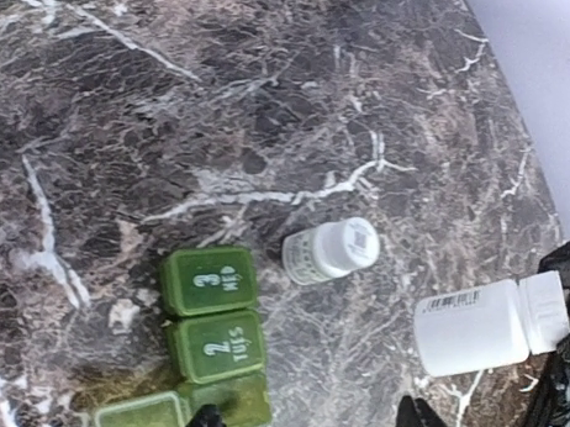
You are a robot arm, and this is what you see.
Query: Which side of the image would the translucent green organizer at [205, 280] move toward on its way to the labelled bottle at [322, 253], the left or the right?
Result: Right
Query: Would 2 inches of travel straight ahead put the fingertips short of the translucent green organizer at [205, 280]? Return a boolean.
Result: True
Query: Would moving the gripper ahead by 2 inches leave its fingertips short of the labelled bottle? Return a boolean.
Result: True
